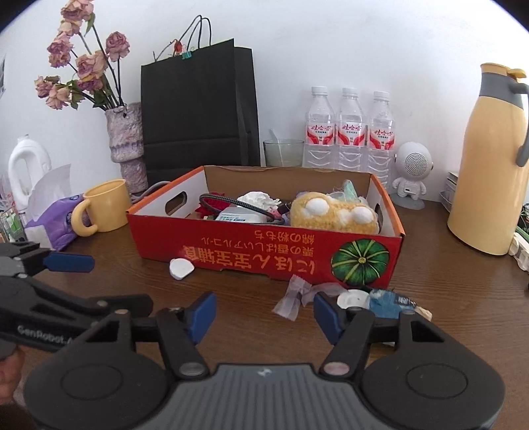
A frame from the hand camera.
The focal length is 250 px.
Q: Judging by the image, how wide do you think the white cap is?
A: 0.028 m
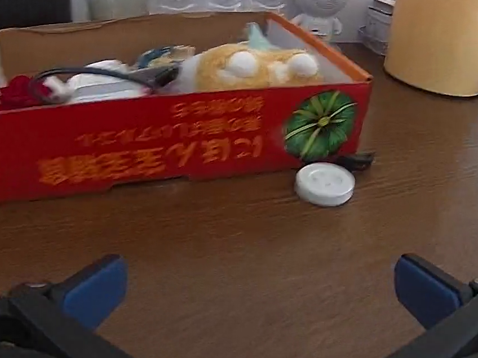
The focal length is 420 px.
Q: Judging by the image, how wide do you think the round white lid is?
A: 0.041 m
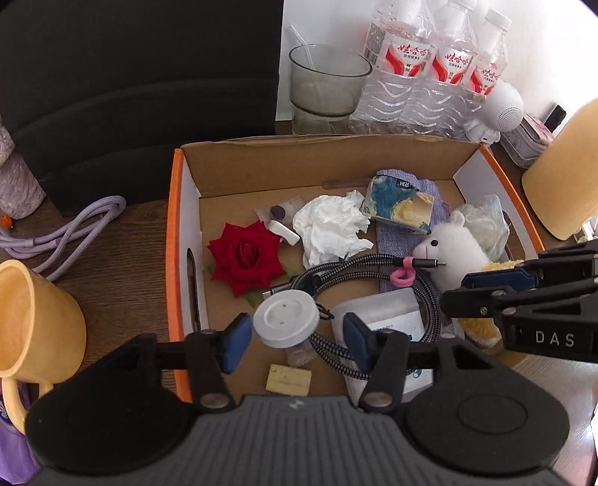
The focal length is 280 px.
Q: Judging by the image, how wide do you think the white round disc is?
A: 0.036 m
